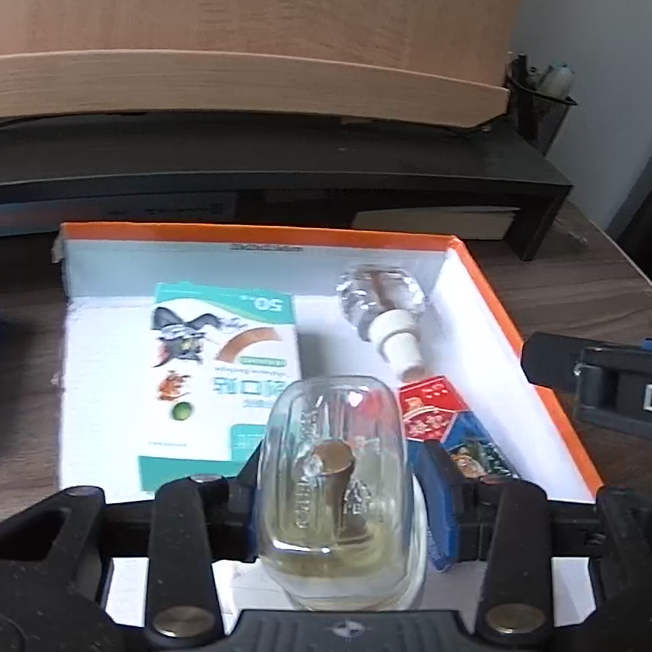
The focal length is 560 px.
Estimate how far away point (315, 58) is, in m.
0.331
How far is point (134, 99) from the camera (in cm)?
28.4
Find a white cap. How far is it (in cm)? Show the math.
Pixel: (393, 331)
Edges: (389, 310), (401, 379)
Size in the image = √((401 - 389)² + (379 - 310)²) = 70 px
Real size ≈ 3.9 cm
Depth = focal length · real size / size in the image = 560 · 3.9 / 70 = 31.2 cm
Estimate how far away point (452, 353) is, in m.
0.338
